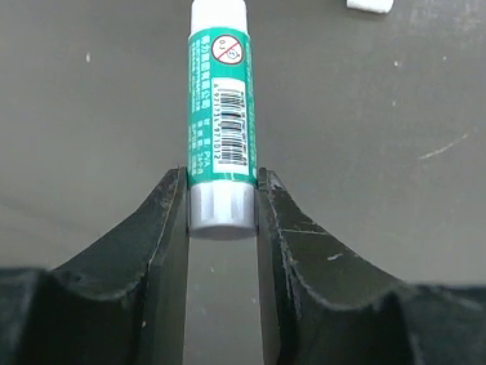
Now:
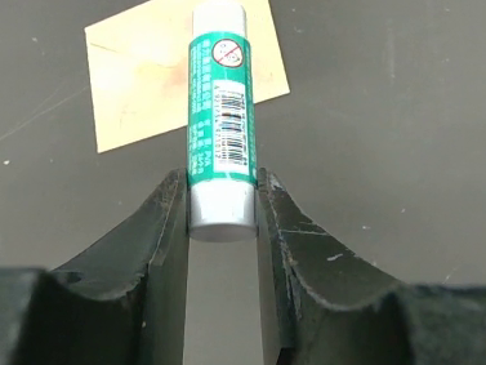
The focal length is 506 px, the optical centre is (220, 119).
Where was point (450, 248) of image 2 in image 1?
[479, 108]
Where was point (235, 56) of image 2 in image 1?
moved
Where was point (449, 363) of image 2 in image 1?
on the gripper
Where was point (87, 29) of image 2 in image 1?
out of view
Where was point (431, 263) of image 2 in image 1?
[453, 118]
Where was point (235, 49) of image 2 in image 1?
moved
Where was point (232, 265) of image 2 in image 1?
hidden
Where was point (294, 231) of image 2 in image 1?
on the gripper
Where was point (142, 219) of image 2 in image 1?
on the gripper
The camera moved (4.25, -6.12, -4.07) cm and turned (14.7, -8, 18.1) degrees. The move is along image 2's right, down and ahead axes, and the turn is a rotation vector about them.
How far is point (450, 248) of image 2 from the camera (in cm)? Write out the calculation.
In image 1: (479, 108)
Lens distortion: small
With the camera's turn undone = (479, 108) rotated by (-14.7, 8, -18.1) degrees = (580, 142)
Disparity in x = 580 − 450 = 130 px
Pixels from centre = 580 − 220 = 360 px
Depth = (focal length × move right − pixels from centre × move ahead) ÷ disparity = (506 × 4.25 − 360 × (-4.07)) ÷ 130 = (2150.5 − (-1465.2)) ÷ 130 = 3615.7 ÷ 130 = 27.8 cm
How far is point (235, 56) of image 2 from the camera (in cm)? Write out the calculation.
In image 1: it moved, so can't triangulate
Estimated depth ≈ 14.8 cm
